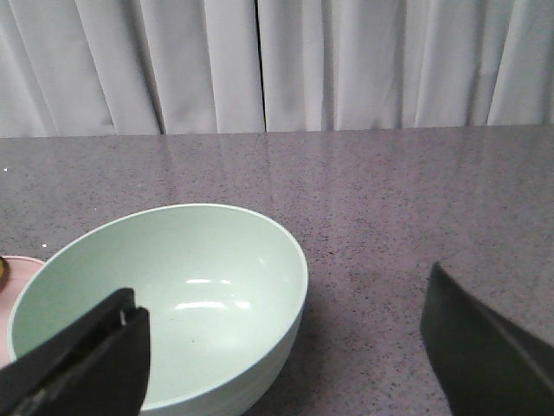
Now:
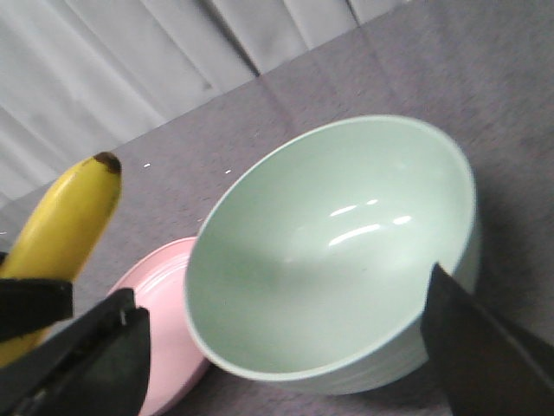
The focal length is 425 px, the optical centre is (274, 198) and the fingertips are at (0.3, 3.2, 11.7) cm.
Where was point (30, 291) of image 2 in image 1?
out of view
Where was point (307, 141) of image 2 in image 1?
[186, 211]
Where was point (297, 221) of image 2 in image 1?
[150, 278]
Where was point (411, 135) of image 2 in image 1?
[277, 238]
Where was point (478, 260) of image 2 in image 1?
[285, 358]
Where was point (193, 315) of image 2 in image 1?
[13, 333]
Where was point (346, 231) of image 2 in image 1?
[192, 301]
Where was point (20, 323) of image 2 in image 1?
out of view
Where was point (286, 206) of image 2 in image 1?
[147, 261]
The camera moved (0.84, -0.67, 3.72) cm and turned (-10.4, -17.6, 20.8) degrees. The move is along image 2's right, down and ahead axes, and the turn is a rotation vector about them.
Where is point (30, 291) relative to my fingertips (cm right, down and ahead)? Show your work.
Same point in image 1: out of view, so can't triangulate
Depth by eye: about 21.7 cm
Right of the camera: about -12.3 cm
Down from the camera: about 4.7 cm
From the fingertips = (right, down, depth) - fingertips = (-12.3, 4.7, 21.7) - (0.3, 3.2, 11.7) = (-12.6, 1.5, 10.0) cm
Would the fingertips close on that exact spot? no
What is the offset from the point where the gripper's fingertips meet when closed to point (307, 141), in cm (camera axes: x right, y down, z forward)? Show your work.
Same point in image 1: (186, 211)
Lens distortion: small
Corrected for the turn = (186, 211) rotated by (10.4, 17.6, -20.8) degrees = (312, 142)
Shift in x = 312 - 307 = 5 px, too small to triangulate
Depth by eye: about 34.4 cm
Right of the camera = (x - centre x) * depth / focal length = (307 - 274) * 34.4 / 425 = 2.7 cm
Down from the camera = (y - centre y) * depth / focal length = (141 - 198) * 34.4 / 425 = -4.6 cm
From the fingertips = (right, down, depth) - fingertips = (2.7, -4.6, 34.4) - (0.3, 3.2, 11.7) = (2.4, -7.8, 22.7) cm
Would the fingertips close on that exact spot? no
